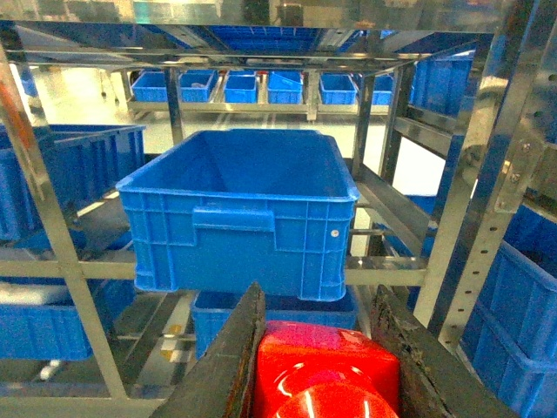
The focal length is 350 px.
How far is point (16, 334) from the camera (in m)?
0.899
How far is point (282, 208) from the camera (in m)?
0.455
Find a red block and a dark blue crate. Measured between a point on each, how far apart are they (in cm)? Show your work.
Red block: at (324, 371), depth ≈ 7.3 cm
Dark blue crate: at (239, 213), depth ≈ 44.7 cm
Difference across the image ≈ 7.4 cm
Depth difference = 44.7 − 7.3 = 37.4 cm
Distance = √(difference across the image² + depth difference²) = √(7.4² + 37.4²) = 38.1 cm
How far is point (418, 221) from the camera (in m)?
0.780
